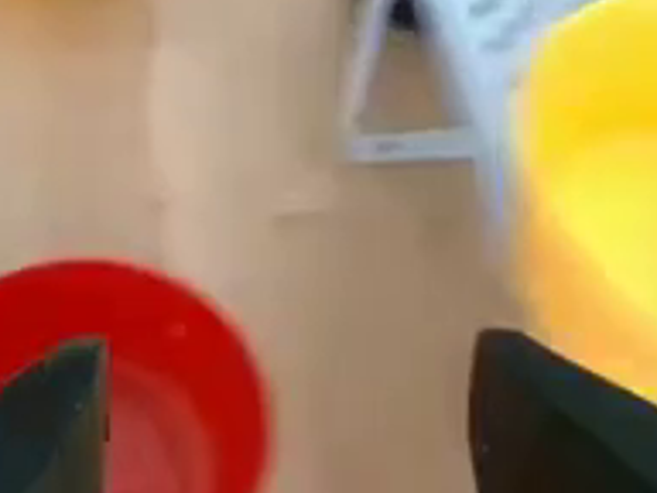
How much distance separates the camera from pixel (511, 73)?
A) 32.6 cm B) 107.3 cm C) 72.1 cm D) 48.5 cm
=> A) 32.6 cm
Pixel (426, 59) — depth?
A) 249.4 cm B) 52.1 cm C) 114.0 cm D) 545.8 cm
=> B) 52.1 cm
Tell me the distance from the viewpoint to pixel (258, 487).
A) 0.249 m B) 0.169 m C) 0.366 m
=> C) 0.366 m
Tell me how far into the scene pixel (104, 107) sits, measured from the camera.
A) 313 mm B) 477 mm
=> B) 477 mm
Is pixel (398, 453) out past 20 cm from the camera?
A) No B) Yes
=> B) Yes
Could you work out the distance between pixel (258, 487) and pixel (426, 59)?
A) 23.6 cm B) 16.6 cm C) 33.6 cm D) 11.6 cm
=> A) 23.6 cm
